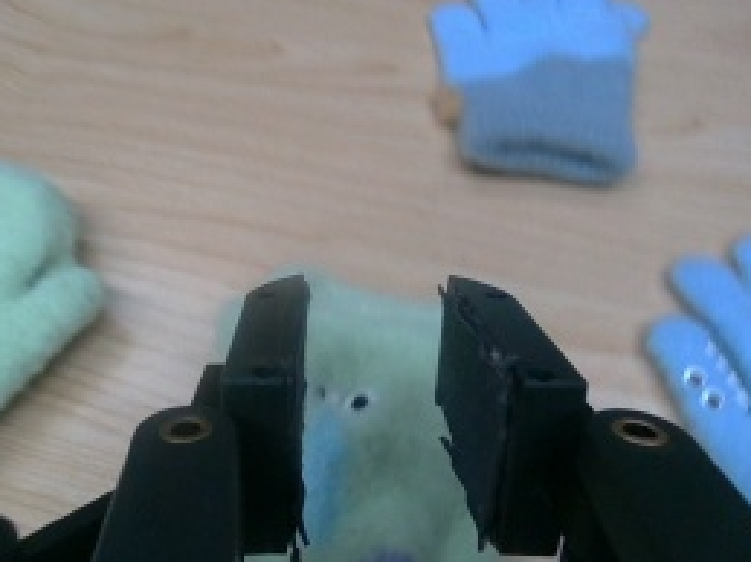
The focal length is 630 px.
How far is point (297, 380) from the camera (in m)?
0.080
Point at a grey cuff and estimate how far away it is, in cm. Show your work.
Pixel: (546, 123)
Edges: (459, 121), (630, 121)
Size in the image = 630 - 459 = 171 px
Physical size ≈ 5.8 cm
Distance from the camera = focal length × physical size / size in the image = 630 × 5.8 / 171 = 21.4 cm
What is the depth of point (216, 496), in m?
0.063
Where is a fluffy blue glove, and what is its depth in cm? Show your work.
Pixel: (532, 42)
Edges: (442, 78), (630, 78)
Size in the image = 630 - 442 = 188 px
Physical size ≈ 6.8 cm
Distance from the camera = focal length × physical size / size in the image = 630 × 6.8 / 188 = 22.8 cm
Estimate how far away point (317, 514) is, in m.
0.148
